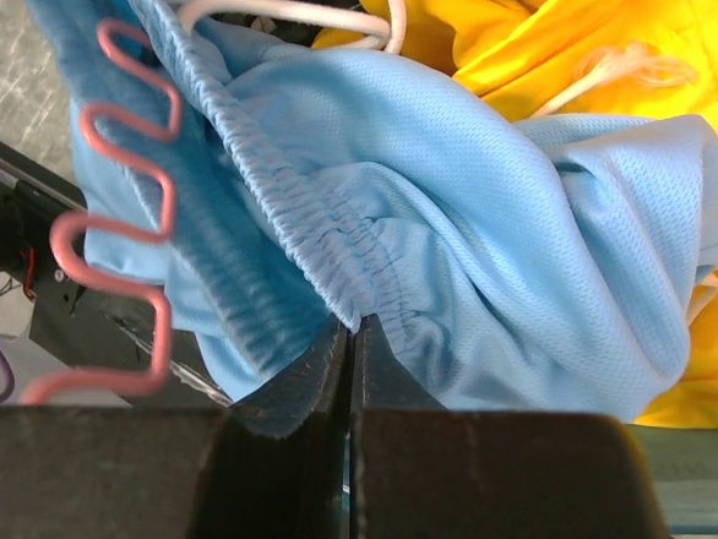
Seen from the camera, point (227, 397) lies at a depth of 359 mm.
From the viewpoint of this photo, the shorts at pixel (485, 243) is 148 mm away.
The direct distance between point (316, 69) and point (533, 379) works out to 123 mm.
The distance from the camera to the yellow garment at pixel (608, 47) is 167 mm.
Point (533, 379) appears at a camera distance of 149 mm.
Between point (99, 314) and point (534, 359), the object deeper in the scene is point (99, 314).
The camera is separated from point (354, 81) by 156 mm.
